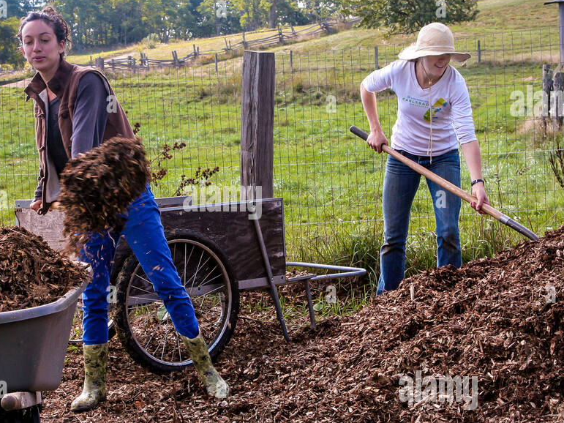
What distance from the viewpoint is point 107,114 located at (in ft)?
11.6

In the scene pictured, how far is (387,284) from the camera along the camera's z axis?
16.0ft

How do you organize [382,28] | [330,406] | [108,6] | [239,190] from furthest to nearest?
1. [108,6]
2. [382,28]
3. [239,190]
4. [330,406]

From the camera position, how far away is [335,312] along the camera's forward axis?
207 inches

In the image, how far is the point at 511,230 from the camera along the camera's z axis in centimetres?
601

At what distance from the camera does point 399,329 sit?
3.87 m

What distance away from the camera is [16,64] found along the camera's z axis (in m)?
38.4

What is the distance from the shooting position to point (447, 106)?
4531 mm

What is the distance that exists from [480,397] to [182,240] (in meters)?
1.93

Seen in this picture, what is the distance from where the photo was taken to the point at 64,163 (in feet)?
11.8

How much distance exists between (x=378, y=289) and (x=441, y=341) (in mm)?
1334

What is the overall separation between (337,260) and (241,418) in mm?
2609

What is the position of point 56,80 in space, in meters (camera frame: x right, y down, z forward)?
(-1.12, -0.66, 3.44)

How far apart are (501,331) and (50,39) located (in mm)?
2619

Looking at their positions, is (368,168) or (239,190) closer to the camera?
(239,190)

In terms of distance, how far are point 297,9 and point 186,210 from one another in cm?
6035

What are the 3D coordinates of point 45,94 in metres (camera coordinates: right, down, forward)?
(-1.20, -0.60, 3.50)

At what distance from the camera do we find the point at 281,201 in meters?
4.81

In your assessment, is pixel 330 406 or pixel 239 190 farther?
pixel 239 190

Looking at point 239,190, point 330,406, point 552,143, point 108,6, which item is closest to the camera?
point 330,406

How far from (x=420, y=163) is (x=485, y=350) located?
5.12ft

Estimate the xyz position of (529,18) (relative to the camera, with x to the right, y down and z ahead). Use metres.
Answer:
(14.39, -11.23, 42.66)

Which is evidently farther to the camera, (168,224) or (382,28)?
(382,28)
